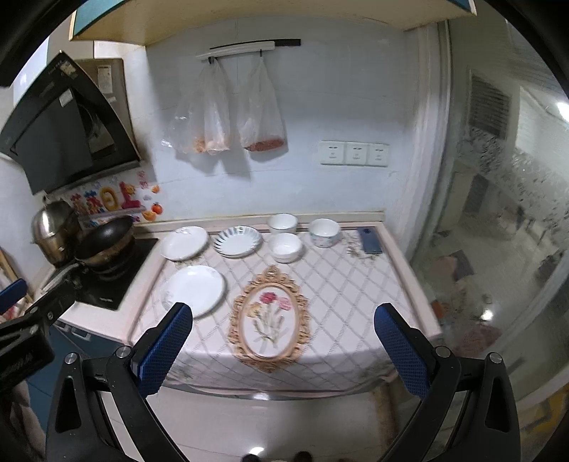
How far is the spot at pixel x=188, y=100 from me, looking through this camera (centimetres)? Answer in a sentence.
It's about 56.6 centimeters away.
camera to the spot at pixel x=174, y=326 longer than camera to the spot at pixel x=369, y=71? Answer yes or no.
No.
Work out how far the spot at pixel x=118, y=120 is from the camera's viewpoint. Report lengths in centimetres. Tell me briefly.
Looks like 49.1 centimeters.
